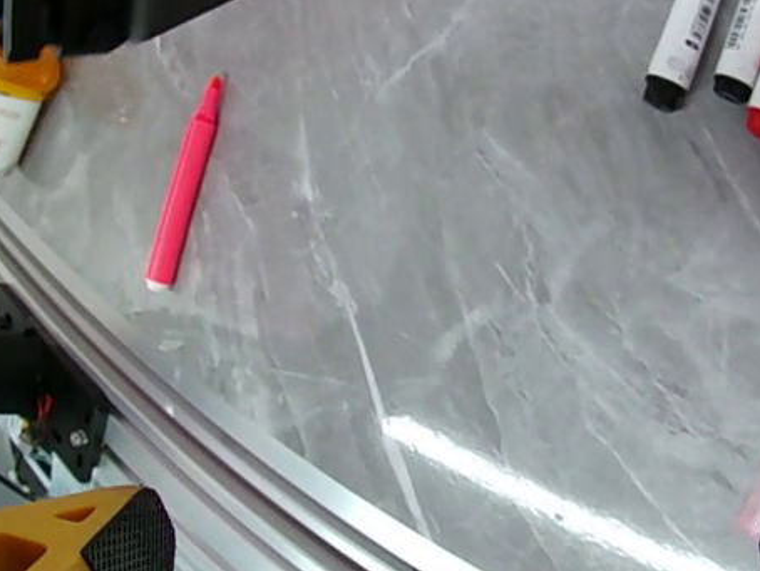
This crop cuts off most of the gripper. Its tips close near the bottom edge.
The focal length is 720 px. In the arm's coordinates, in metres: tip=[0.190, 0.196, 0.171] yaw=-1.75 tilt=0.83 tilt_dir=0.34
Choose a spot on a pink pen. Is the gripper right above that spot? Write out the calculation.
Pink pen: at (186, 178)
Spot straight below the gripper: (698, 414)
Gap right in the image ≈ -0.261 m
Gap up in the image ≈ 0.115 m
Image right, in the arm's axes = (cos(yaw), sin(yaw)) = (cos(-1.75), sin(-1.75)) = (-0.178, -0.984)
Image up, in the arm's axes = (-sin(yaw), cos(yaw)) = (0.984, -0.178)
Move = gap right · image right + gap up · image up = -0.261 · (-0.178, -0.984) + 0.115 · (0.984, -0.178) = (0.160, 0.236) m
Goal = tip + move = (0.190, 0.196) + (0.160, 0.236) = (0.350, 0.432) m
Distance to move = √(0.160² + 0.236²) = 0.285 m
Lined up (within 0.02 m)? 0.285 ≥ 0.02, so no
